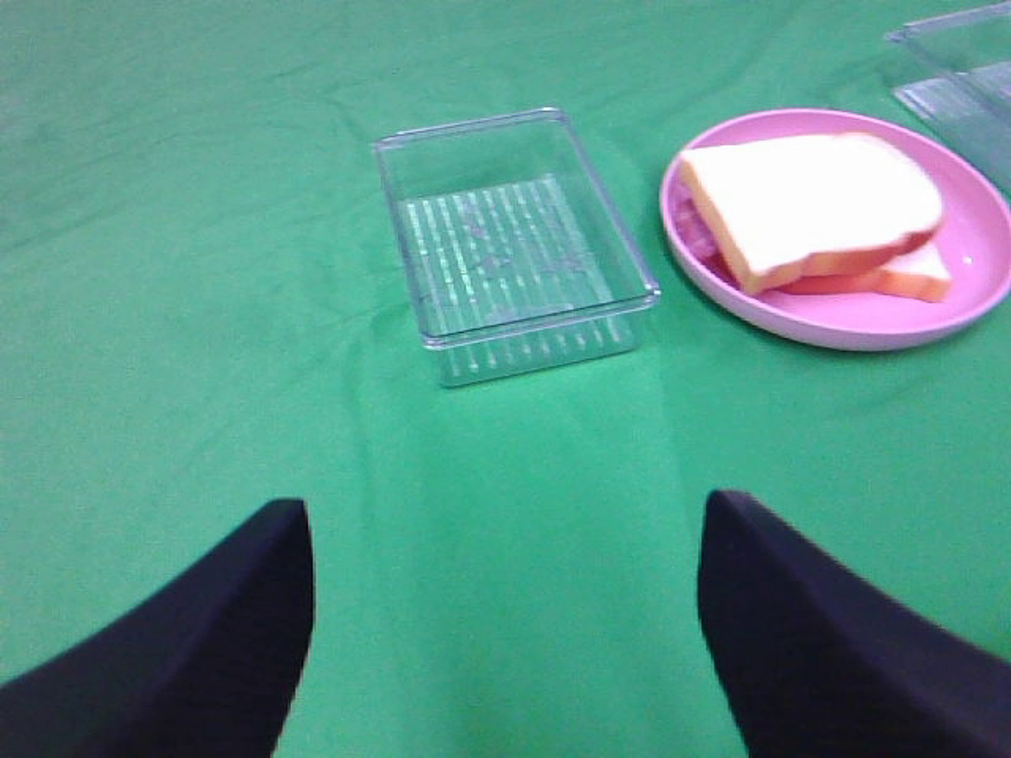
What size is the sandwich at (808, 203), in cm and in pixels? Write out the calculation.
Real span ≈ 13.8 cm
Endpoints: (706, 225), (931, 179)
Span in pixels = √((931 - 706)² + (225 - 179)²) = 230 px
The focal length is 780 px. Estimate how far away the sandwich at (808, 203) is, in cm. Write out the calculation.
Depth = focal length × real span / span in pixels = 780 × 13.8 / 230 = 46.8 cm
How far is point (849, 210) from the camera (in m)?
0.460
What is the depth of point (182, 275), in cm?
51.0
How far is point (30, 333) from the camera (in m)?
0.480
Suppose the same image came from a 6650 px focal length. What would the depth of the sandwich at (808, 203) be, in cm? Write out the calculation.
Depth = focal length × real span / span in pixels = 6650 × 13.8 / 230 = 399.0 cm
